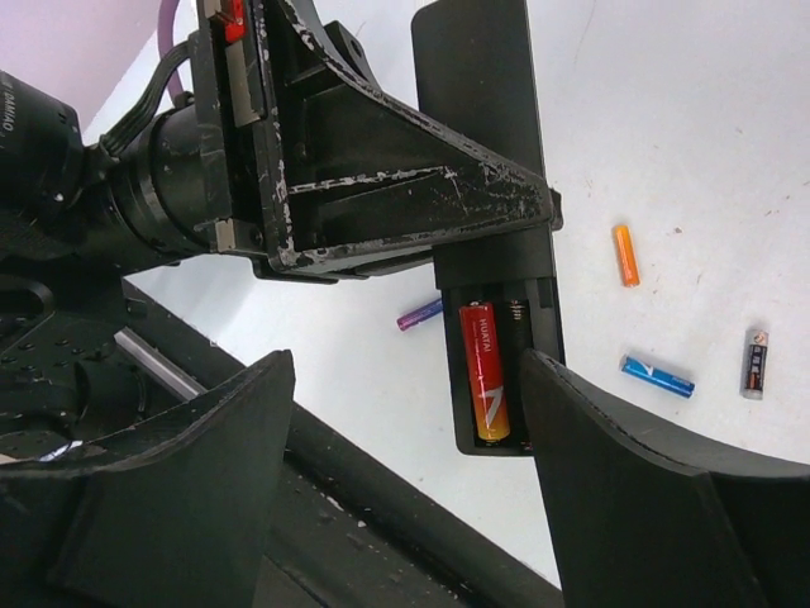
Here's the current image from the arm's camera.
Exercise: find the lateral displacement from the fingertips to the blue-purple battery seen at column 637, row 367. (in centimeters)
14.9 cm to the right.
How far ahead, along the approach direction, is the blue-purple battery seen at column 637, row 367 from the gripper fingers in centimeters?
9.0 cm.
How far to the left or right of where the gripper is pointing is the purple battery seen at column 432, row 309 in centimeters?
1.8 cm to the right.
how much further does the gripper need to advance to be level with the purple battery seen at column 432, row 309
(in centimeters)
15.1 cm.
In this wrist-cam shot, is the orange-red battery seen at column 485, row 370 right of the fingers? (Y/N)
Y.
